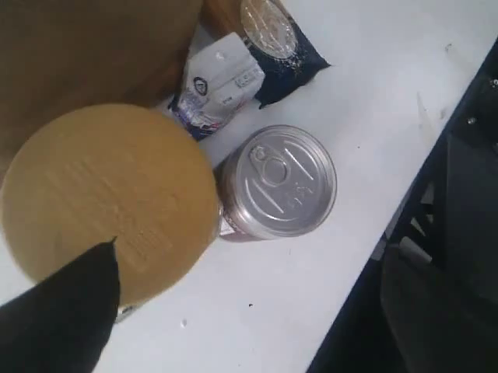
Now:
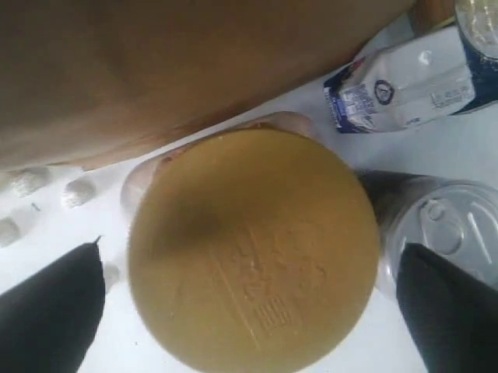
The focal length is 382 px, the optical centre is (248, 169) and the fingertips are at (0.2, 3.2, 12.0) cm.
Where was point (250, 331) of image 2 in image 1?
[128, 260]
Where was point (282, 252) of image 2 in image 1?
[139, 192]
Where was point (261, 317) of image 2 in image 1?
[135, 245]
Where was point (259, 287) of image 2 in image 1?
[127, 222]
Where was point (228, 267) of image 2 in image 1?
[96, 215]
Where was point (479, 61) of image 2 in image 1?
[274, 62]
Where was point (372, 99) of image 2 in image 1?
[197, 96]
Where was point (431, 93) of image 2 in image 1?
[233, 79]
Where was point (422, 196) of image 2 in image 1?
[247, 143]
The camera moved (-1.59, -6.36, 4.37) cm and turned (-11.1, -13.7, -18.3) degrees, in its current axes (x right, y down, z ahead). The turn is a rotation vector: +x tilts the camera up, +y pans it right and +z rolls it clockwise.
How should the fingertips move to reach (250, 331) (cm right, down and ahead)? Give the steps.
In image 1: (128, 260)
Lens distortion: small
Corrected for the turn = (128, 260) rotated by (11.1, 13.7, 18.3) degrees = (214, 157)
Disparity in y = 157 - 331 = -174 px
Pixels from centre = 157 - 169 = -12 px
Depth = (focal length * move down - pixels from centre * move ahead) / disparity = (382 * (-6.36) - (-12) * 4.37) / (-174) = (-2429.52 - (-52.44)) / (-174) = -2377.08 / (-174) = 13.7 cm
Right of the camera = (x - centre x) * depth / focal length = (250 - 248) * 13.7 / 382 = 0.1 cm
Down from the camera = (y - centre y) * depth / focal length = (331 - 169) * 13.7 / 382 = 5.8 cm
From the fingertips = (right, down, depth) - fingertips = (0.1, 5.8, 13.7) - (0.2, 3.2, 12.0) = (-0.1, 2.6, 1.7) cm
Would the fingertips close on that exact spot? no
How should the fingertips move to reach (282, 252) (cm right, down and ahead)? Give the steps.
In image 1: (139, 192)
Lens distortion: small
Corrected for the turn = (139, 192) rotated by (11.1, 13.7, 18.3) degrees = (241, 99)
Disparity in y = 99 - 252 = -153 px
Pixels from centre = 99 - 169 = -70 px
Depth = (focal length * move down - pixels from centre * move ahead) / disparity = (382 * (-6.36) - (-70) * 4.37) / (-153) = (-2429.52 - (-305.9)) / (-153) = -2123.62 / (-153) = 13.9 cm
Right of the camera = (x - centre x) * depth / focal length = (282 - 248) * 13.9 / 382 = 1.2 cm
Down from the camera = (y - centre y) * depth / focal length = (252 - 169) * 13.9 / 382 = 3.0 cm
From the fingertips = (right, down, depth) - fingertips = (1.2, 3.0, 13.9) - (0.2, 3.2, 12.0) = (1.0, -0.2, 1.9) cm
Would the fingertips close on that exact spot? no
